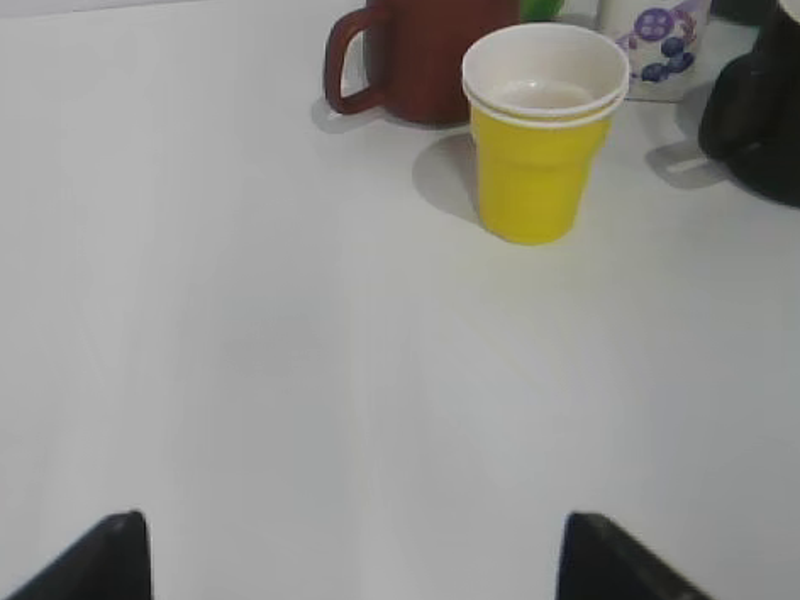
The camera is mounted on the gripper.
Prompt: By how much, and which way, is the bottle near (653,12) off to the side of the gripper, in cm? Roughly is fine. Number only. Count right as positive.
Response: 17

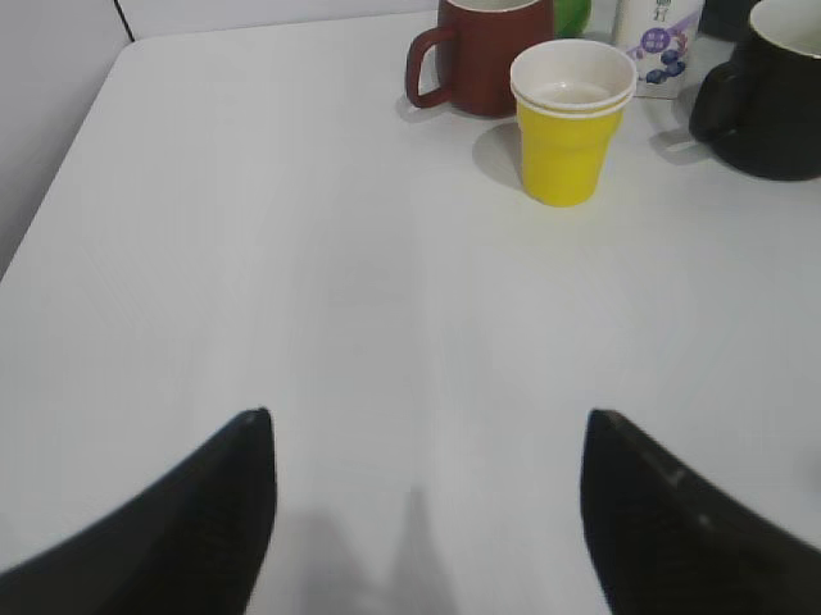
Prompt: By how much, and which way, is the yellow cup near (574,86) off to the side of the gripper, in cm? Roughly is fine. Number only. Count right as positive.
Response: 10

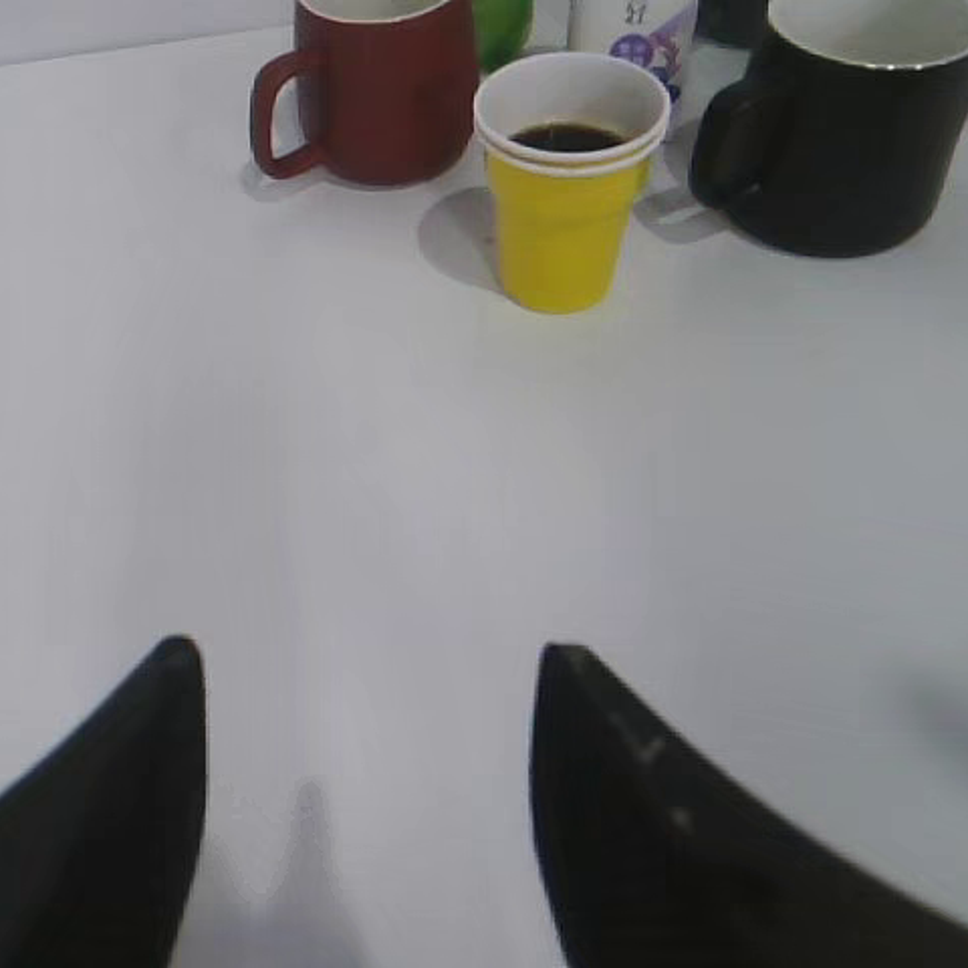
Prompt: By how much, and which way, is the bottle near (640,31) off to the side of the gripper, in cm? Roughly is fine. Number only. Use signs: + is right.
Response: 13

